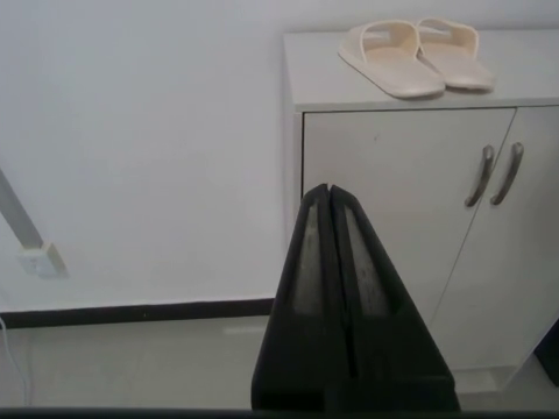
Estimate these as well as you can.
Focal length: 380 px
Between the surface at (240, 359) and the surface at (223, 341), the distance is 7.4 cm.
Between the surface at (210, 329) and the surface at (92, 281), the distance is 35.3 cm.
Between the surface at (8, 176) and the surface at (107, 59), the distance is 35.8 cm.
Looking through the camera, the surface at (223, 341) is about 110.9 cm away.
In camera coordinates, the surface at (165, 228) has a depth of 94.8 cm.
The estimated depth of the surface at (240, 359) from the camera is 107.6 cm.
